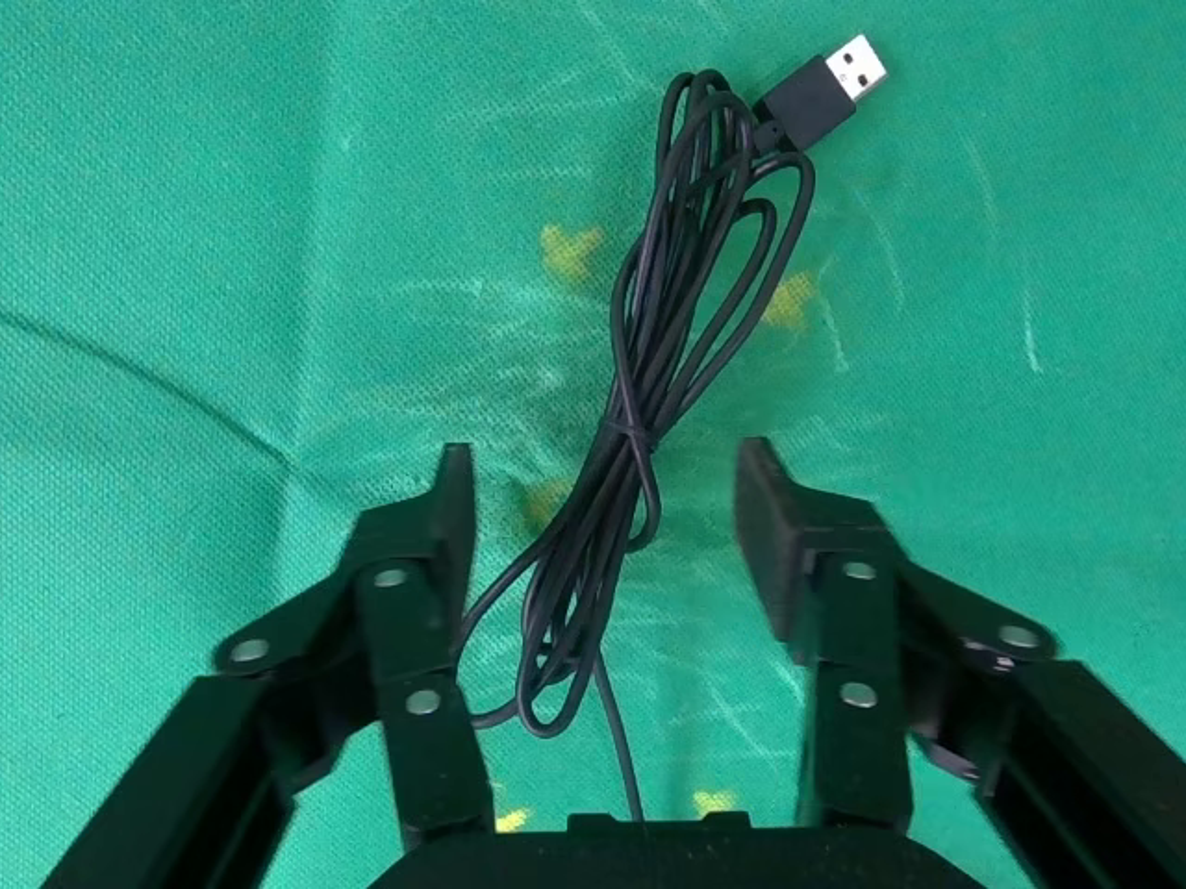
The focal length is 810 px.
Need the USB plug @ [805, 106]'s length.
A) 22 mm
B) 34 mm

B)

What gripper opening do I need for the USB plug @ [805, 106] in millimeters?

14 mm.

